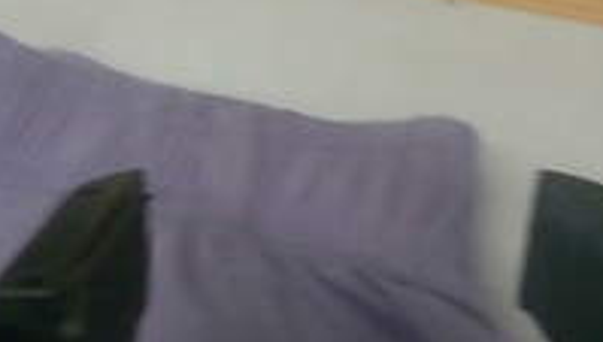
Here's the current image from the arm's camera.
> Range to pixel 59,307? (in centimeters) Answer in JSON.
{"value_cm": 6.3}
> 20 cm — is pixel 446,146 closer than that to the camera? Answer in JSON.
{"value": true}
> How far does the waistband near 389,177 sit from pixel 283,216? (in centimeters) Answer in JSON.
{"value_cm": 2.7}
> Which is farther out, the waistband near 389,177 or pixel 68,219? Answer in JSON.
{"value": "waistband near 389,177"}
